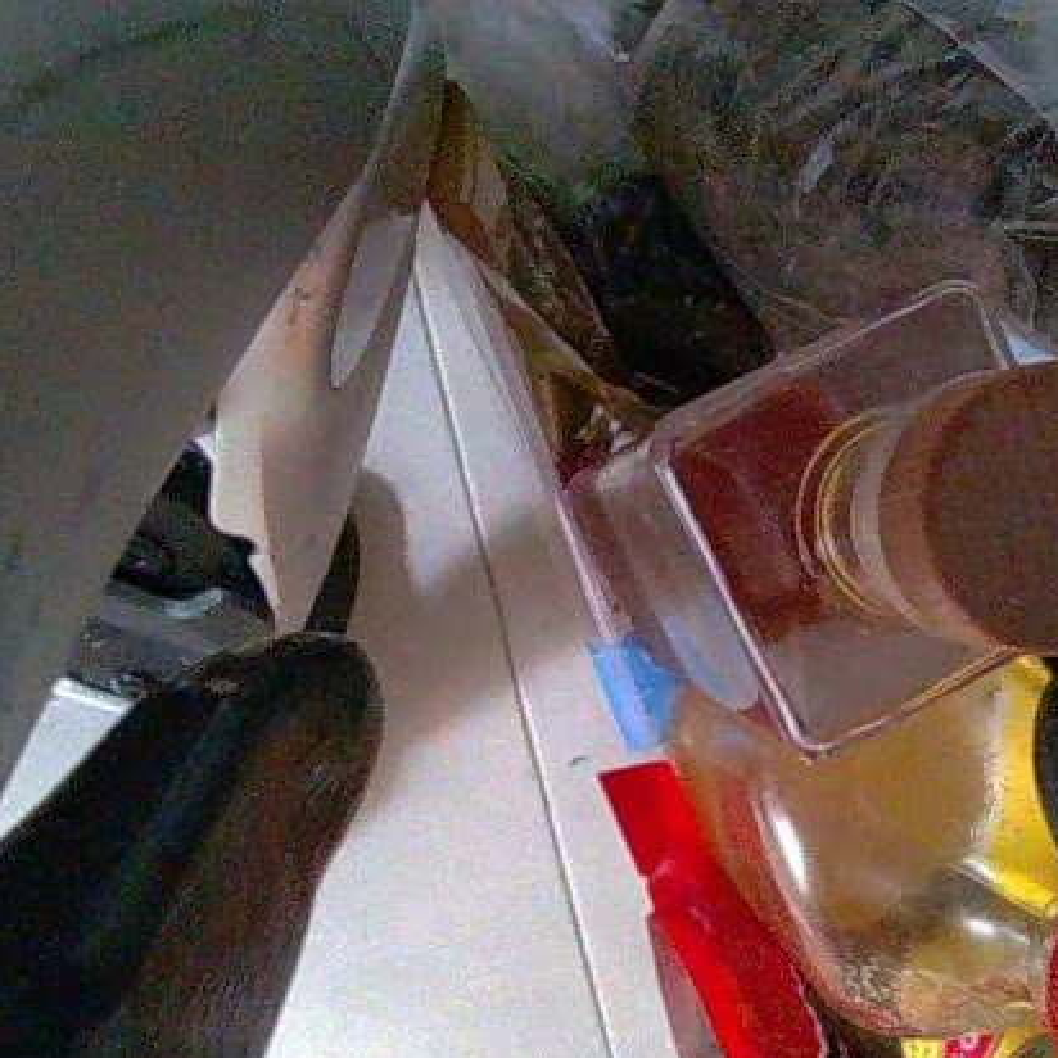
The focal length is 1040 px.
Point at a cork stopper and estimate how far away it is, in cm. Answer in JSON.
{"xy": [1038, 481], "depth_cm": 9.8}
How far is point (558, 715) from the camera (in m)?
0.614
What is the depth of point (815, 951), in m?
0.194
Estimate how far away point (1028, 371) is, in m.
0.097
